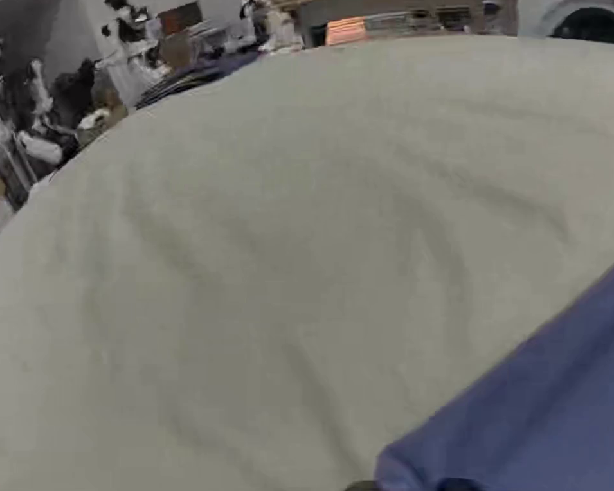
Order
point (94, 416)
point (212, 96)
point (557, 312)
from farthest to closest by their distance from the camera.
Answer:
point (212, 96)
point (94, 416)
point (557, 312)

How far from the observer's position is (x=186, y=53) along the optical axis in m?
3.859

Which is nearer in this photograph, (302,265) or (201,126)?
(302,265)

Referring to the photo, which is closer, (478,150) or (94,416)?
(94,416)

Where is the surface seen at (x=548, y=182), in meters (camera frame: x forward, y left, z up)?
(0.187, -0.140, 0.045)

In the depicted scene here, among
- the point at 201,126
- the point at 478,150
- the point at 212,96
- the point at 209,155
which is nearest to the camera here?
the point at 478,150

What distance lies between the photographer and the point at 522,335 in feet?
0.396

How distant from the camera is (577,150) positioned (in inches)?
8.26

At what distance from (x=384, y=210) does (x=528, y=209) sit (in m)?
0.079

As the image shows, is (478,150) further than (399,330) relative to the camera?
Yes

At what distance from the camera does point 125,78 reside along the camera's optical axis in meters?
3.250

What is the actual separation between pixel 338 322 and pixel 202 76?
0.838m

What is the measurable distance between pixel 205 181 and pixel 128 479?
23.9 centimetres

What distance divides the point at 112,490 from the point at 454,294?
171mm

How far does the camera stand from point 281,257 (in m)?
0.196

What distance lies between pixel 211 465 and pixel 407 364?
83 mm

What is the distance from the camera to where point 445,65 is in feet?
1.521

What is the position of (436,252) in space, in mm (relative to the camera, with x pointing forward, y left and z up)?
(164, -60, -2)

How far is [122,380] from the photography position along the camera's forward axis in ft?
0.546

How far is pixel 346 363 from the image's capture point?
0.133m

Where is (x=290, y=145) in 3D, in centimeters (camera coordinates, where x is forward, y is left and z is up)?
(31.8, 1.6, 8.7)

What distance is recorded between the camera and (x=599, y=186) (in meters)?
0.172

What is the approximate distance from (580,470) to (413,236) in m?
0.133
